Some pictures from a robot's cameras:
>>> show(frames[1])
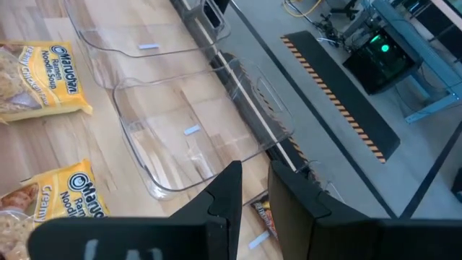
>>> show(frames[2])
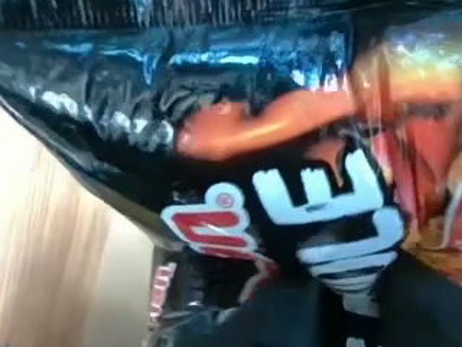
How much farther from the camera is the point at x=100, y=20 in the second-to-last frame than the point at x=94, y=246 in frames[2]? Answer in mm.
344
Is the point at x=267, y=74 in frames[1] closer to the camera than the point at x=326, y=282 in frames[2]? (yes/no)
No.
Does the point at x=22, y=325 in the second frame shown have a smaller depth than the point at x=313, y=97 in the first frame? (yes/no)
Yes.
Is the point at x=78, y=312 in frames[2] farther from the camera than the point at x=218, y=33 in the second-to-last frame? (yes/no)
No.
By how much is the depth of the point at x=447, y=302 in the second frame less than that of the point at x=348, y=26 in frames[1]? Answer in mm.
2518
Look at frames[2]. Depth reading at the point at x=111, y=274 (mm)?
130
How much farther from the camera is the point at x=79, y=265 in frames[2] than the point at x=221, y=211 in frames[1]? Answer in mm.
69
